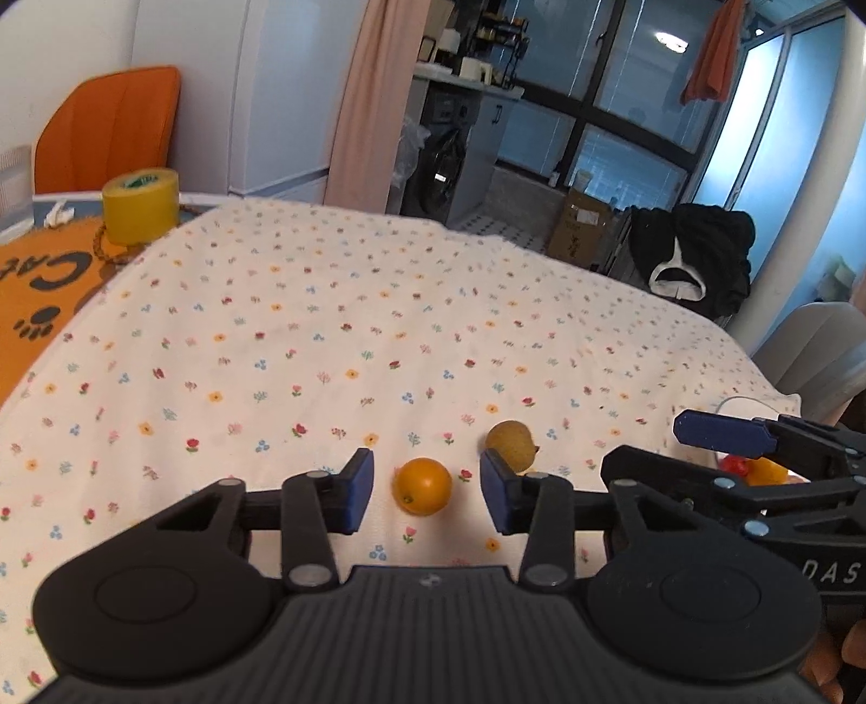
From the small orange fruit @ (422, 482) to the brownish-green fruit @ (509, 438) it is five centimetres.
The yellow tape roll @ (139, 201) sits twenty-seven centimetres from the camera.
